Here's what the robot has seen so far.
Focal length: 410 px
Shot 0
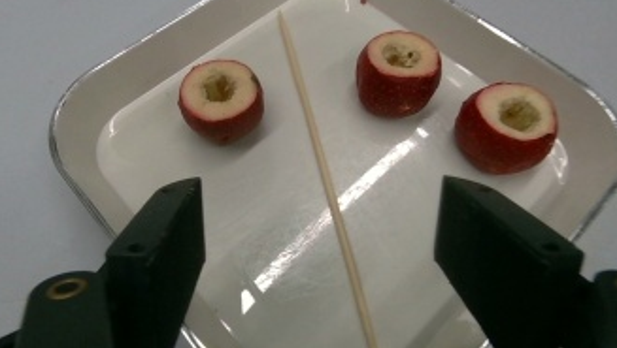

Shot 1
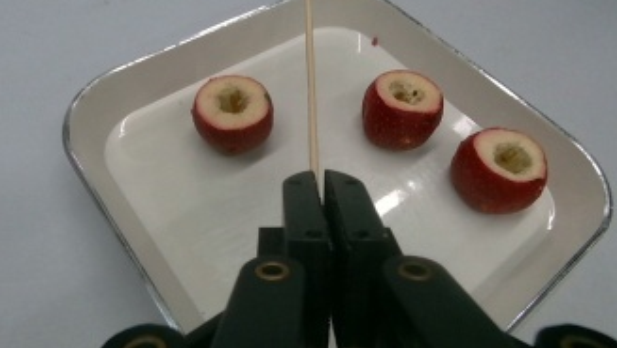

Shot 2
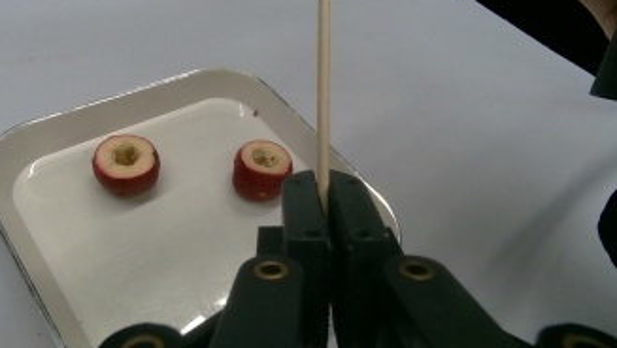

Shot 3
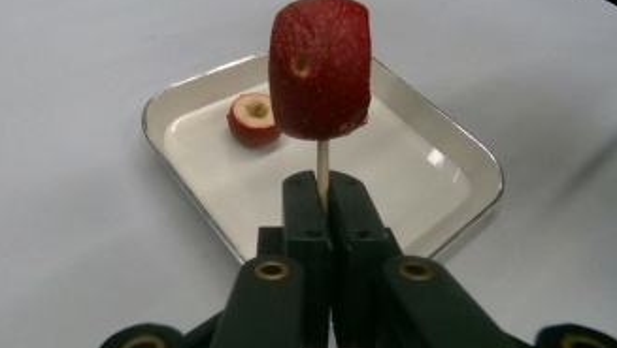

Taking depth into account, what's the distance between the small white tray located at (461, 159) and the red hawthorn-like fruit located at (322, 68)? 17.8 cm
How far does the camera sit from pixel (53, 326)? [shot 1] 11.5 cm
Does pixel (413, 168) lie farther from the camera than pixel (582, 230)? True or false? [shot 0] True
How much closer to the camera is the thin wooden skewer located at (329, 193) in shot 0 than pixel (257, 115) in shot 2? 10.3 cm
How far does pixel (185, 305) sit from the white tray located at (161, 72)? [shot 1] 9.2 cm
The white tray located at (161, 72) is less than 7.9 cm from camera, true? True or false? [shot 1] False
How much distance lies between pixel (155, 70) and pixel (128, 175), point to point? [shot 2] 10.3 cm
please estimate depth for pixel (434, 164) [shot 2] 26.8 cm
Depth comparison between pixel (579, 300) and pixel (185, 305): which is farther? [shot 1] Pixel (579, 300)
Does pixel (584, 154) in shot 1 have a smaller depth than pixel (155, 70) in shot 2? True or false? True
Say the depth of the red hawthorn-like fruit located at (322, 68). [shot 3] 8.4 cm
